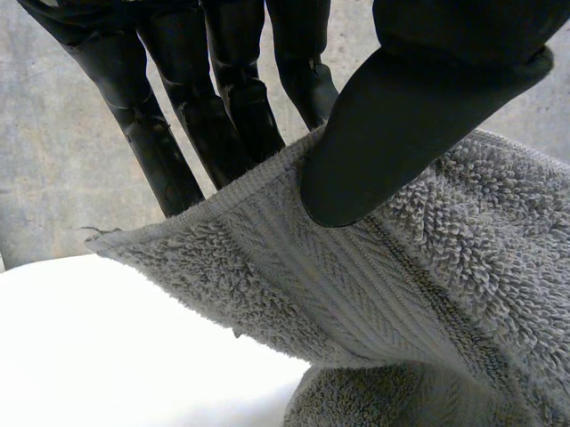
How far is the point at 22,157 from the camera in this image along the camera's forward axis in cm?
61.5

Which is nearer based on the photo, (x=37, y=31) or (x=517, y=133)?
(x=37, y=31)

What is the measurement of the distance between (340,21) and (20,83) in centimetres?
59.2

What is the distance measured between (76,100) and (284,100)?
380mm

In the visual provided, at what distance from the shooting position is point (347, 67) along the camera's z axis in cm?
71.3

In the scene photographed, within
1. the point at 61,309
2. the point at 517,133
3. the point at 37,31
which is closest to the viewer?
the point at 61,309

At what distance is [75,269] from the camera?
591 mm

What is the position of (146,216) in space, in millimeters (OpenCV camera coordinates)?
(-274, 0, 685)

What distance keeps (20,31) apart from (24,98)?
0.11 metres

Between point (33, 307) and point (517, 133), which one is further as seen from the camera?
point (517, 133)

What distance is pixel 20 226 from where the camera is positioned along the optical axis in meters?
0.64

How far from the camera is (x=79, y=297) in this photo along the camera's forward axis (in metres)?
0.47

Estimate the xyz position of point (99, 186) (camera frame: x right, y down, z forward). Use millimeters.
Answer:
(-350, -57, 653)

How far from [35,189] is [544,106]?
1.13 m

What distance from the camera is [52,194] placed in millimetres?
638

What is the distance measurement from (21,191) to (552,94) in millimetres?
1175

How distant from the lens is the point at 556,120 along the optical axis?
863 mm

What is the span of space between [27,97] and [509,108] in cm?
100.5

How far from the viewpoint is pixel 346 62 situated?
712 millimetres

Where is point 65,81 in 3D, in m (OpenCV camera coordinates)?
(-0.385, -0.236, 0.605)

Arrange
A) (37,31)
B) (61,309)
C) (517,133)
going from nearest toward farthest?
(61,309)
(37,31)
(517,133)

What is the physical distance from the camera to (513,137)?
2.773ft

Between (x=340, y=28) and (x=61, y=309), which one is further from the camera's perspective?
(x=340, y=28)
